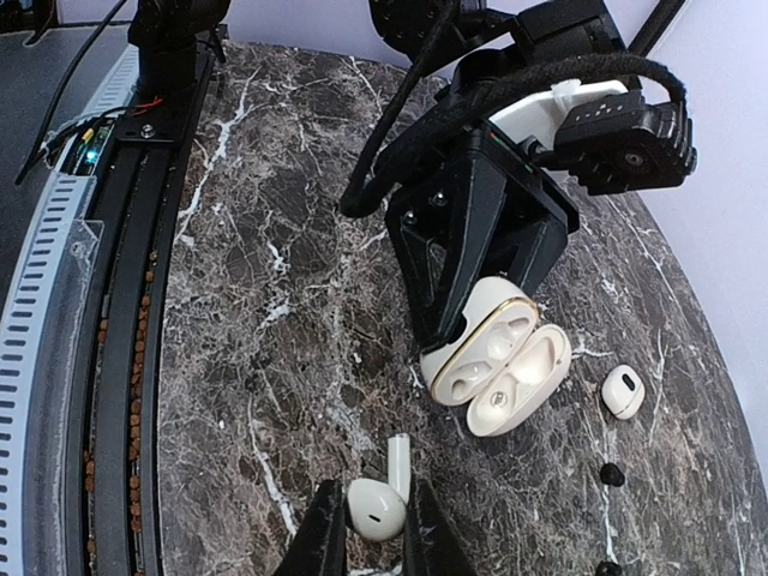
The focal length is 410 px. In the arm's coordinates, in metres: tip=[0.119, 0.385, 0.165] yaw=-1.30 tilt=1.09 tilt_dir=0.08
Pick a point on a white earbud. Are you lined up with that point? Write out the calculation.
White earbud: pixel (377, 504)
Where the gripper would land if it went straight down: (288, 519)
Error right in the image ~ -0.004 m
Error up in the image ~ -0.003 m
Image right, in the arm's axes = (cos(yaw), sin(yaw)) = (cos(-1.30), sin(-1.30)) = (0.267, -0.964)
Image up, in the arm's axes = (-sin(yaw), cos(yaw)) = (0.964, 0.267)
Move = error right * image right + error up * image up = -0.004 * (0.267, -0.964) + (-0.003) * (0.964, 0.267) = (-0.004, 0.003) m
New position = tip + move = (0.119, 0.385) + (-0.004, 0.003) = (0.115, 0.388) m
Length of the move = sqrt((-0.004)**2 + 0.003**2) = 0.005 m
Lined up (within 0.02 m)? 0.005 < 0.02, so yes
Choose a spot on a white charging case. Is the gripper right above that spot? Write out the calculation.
White charging case: pixel (537, 371)
Where the gripper would land if it went straight down: (288, 519)
Error right in the image ~ 0.068 m
Error up in the image ~ 0.046 m
Image right, in the arm's axes = (cos(yaw), sin(yaw)) = (cos(-1.30), sin(-1.30)) = (0.267, -0.964)
Image up, in the arm's axes = (-sin(yaw), cos(yaw)) = (0.964, 0.267)
Move = error right * image right + error up * image up = 0.068 * (0.267, -0.964) + 0.046 * (0.964, 0.267) = (0.062, -0.053) m
New position = tip + move = (0.119, 0.385) + (0.062, -0.053) = (0.181, 0.332) m
Length of the move = sqrt(0.062**2 + (-0.053)**2) = 0.082 m
Lined up (within 0.02 m)? 0.082 >= 0.02, so no
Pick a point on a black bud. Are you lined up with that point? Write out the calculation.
Black bud: pixel (612, 477)
Where the gripper would land if it went straight down: (288, 519)
Error right in the image ~ 0.262 m
Error up in the image ~ 0.019 m
Image right, in the arm's axes = (cos(yaw), sin(yaw)) = (cos(-1.30), sin(-1.30)) = (0.267, -0.964)
Image up, in the arm's axes = (-sin(yaw), cos(yaw)) = (0.964, 0.267)
Move = error right * image right + error up * image up = 0.262 * (0.267, -0.964) + 0.019 * (0.964, 0.267) = (0.088, -0.247) m
New position = tip + move = (0.119, 0.385) + (0.088, -0.247) = (0.207, 0.138) m
Length of the move = sqrt(0.088**2 + (-0.247)**2) = 0.262 m
Lined up (within 0.02 m)? 0.262 >= 0.02, so no
